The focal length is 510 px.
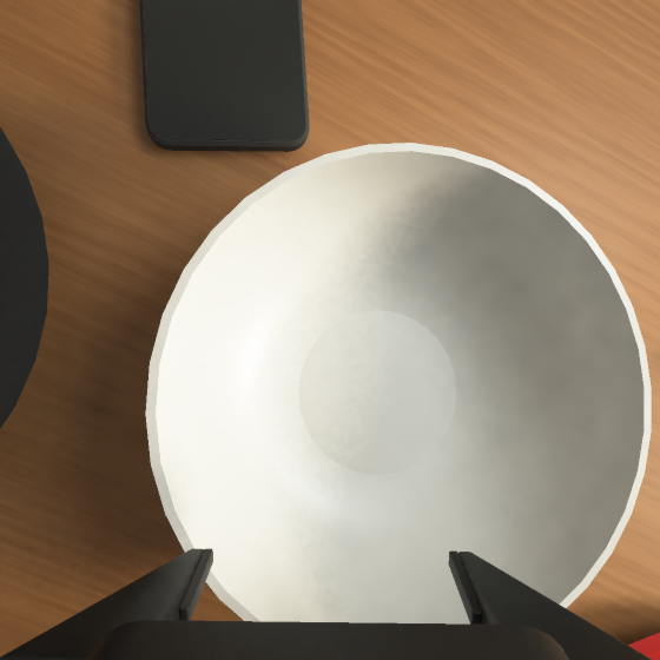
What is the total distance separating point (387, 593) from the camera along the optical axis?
194 millimetres

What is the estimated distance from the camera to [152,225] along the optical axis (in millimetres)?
214

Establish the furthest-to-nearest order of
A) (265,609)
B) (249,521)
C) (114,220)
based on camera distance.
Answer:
(114,220), (249,521), (265,609)

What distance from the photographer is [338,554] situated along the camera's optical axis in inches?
7.93

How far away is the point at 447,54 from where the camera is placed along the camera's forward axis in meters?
0.244

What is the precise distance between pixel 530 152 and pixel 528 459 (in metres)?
0.147

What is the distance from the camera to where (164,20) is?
21.2 cm

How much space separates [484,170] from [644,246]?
0.128m

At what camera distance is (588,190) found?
0.831 feet

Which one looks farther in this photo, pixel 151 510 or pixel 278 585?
pixel 151 510

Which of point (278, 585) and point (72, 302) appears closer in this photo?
point (278, 585)

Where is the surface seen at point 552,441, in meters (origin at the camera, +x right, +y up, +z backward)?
(0.094, -0.047, -0.215)

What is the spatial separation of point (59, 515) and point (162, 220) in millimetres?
126

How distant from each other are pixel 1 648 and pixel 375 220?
22.1cm

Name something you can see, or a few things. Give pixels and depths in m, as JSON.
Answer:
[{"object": "bowl", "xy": [396, 390], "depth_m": 0.224}]

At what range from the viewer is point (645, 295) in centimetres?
25.5

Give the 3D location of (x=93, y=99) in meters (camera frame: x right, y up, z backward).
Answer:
(-0.099, 0.097, -0.213)

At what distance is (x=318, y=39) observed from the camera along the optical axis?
233mm
